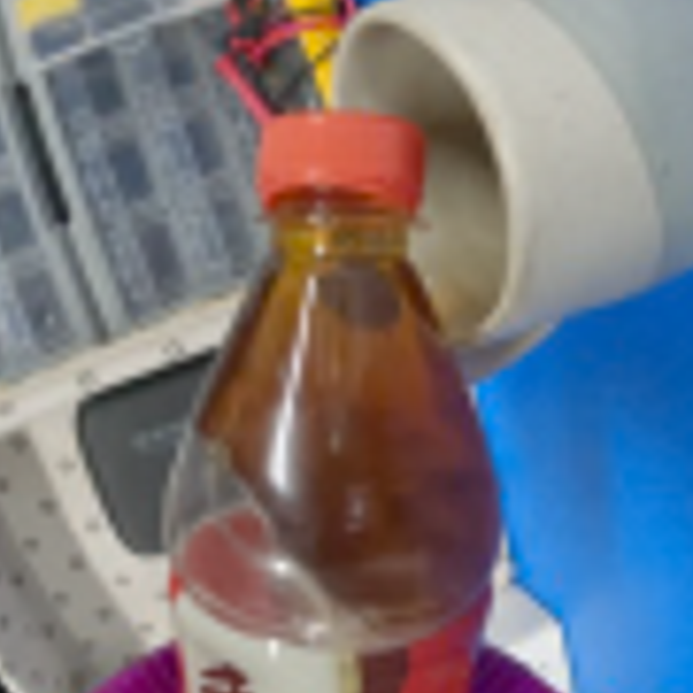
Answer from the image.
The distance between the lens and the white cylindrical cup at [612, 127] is 10.6 cm.
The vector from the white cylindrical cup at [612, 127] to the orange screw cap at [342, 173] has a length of 4.9 cm.
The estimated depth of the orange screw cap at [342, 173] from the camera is 9.7 cm.
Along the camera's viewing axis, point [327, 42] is 33.4 cm out.
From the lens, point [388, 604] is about 8.9 cm away.
